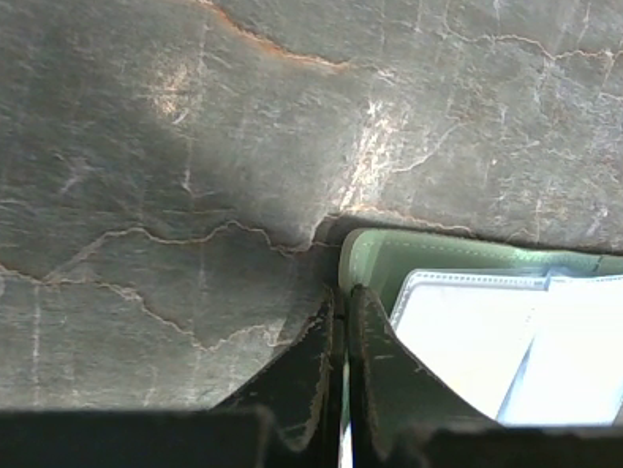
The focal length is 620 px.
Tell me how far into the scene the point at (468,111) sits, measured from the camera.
Seen from the camera, the point at (468,111) lies at a depth of 151 mm.

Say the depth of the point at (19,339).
The picture puts the point at (19,339) at a depth of 122 mm.

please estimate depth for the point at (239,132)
Looking through the camera, the point at (239,132) is about 126 mm away.

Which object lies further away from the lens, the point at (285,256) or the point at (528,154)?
Measured from the camera, the farther of the point at (285,256) and the point at (528,154) is the point at (528,154).

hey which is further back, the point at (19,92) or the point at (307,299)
Depth comparison of the point at (19,92) and the point at (307,299): the farther is the point at (307,299).

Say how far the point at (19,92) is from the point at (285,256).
Taking depth into account, the point at (19,92) and the point at (285,256) are 64 mm apart.

